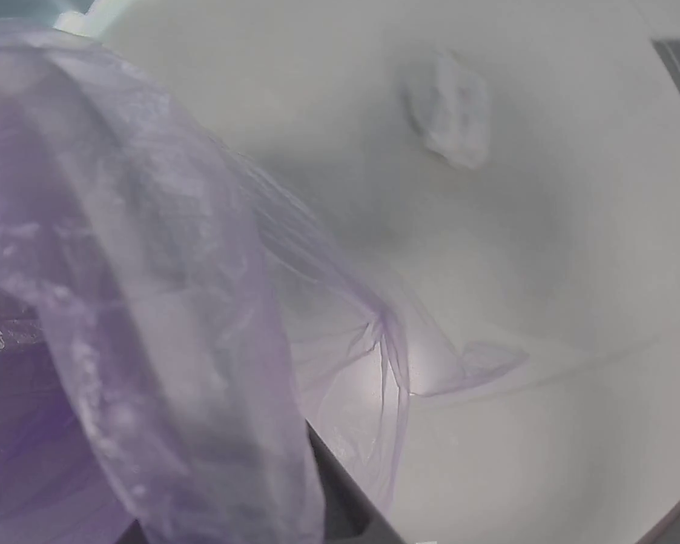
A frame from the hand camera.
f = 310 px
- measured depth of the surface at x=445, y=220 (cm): 30.6
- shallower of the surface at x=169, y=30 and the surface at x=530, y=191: surface at x=530, y=191
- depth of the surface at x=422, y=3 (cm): 31.6
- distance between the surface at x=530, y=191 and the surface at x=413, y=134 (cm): 13.1
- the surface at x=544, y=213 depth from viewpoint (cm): 29.4
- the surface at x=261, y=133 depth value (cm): 33.1
